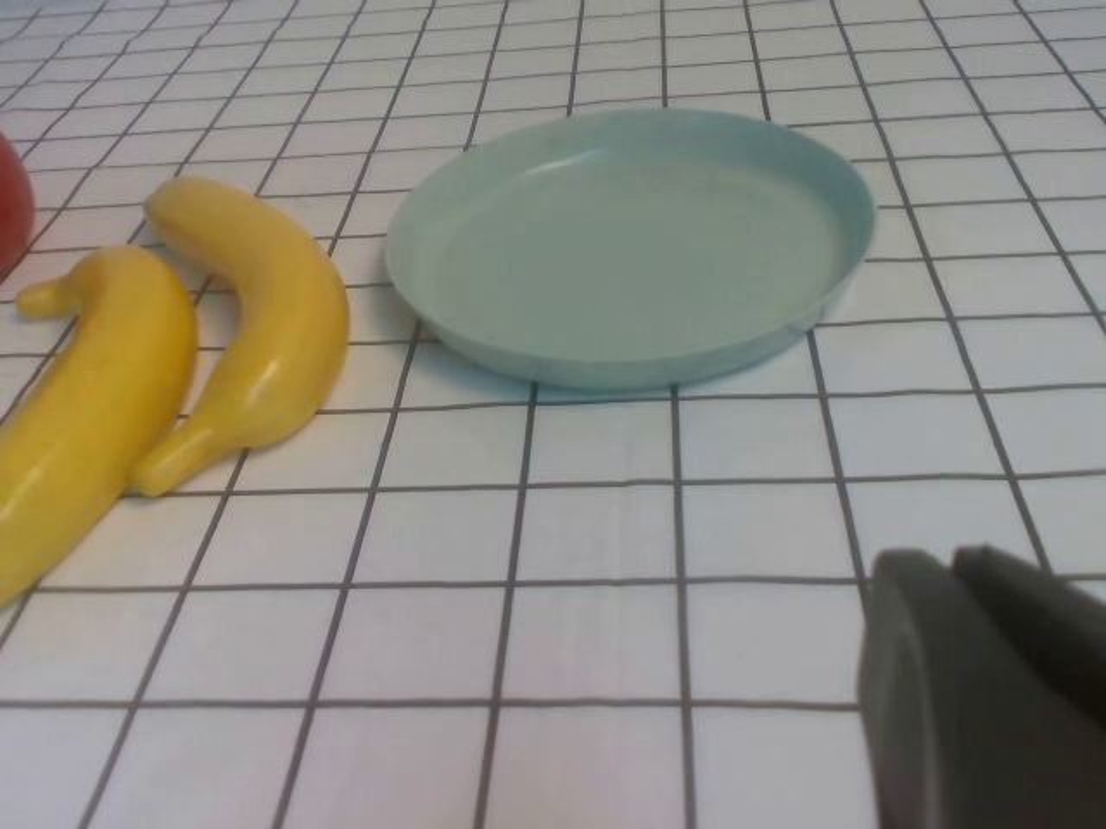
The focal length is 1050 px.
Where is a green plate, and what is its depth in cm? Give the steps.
Location: (631, 242)
Endpoints: (384, 250), (868, 250)
Apparent size = 868 - 384 = 484 px
Real size ≈ 20.0 cm
Distance = focal length · real size / apparent size = 1050 · 20.0 / 484 = 43.4 cm
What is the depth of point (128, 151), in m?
0.62
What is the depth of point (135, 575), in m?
0.34
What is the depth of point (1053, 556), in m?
0.31
